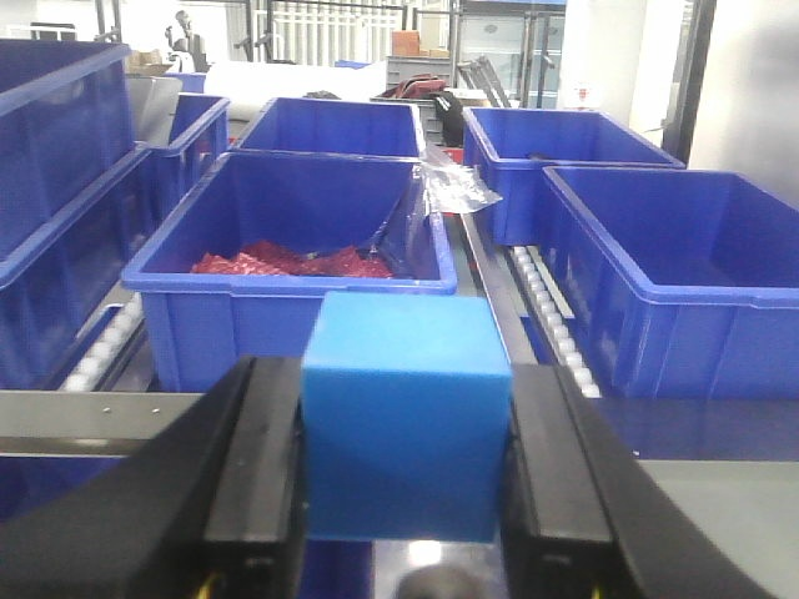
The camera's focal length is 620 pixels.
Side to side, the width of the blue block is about 0.033 metres.
